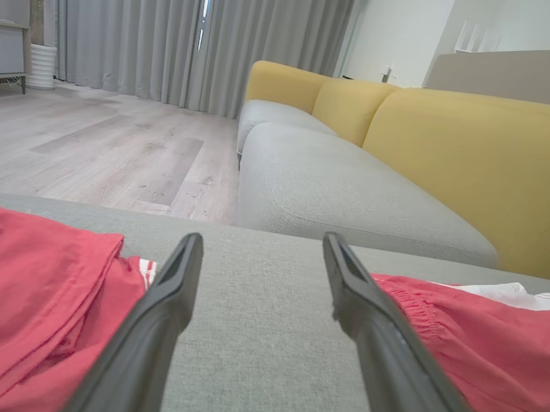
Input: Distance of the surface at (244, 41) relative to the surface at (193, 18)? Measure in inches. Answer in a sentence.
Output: In the real scene, the surface at (193, 18) and the surface at (244, 41) are separated by 21.6in, point to point.
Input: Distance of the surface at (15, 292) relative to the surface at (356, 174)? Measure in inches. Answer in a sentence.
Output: In the real scene, the surface at (356, 174) and the surface at (15, 292) are separated by 30.3in, point to point.
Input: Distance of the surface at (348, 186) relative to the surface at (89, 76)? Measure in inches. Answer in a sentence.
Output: In the real scene, the surface at (89, 76) and the surface at (348, 186) are separated by 135.9in, point to point.
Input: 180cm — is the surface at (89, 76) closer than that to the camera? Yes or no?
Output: no
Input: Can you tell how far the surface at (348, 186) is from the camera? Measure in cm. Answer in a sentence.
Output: The range from the camera to the surface at (348, 186) is 72.4cm.
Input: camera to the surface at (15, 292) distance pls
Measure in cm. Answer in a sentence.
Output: In camera coordinates, the surface at (15, 292) has a depth of 16.1cm.
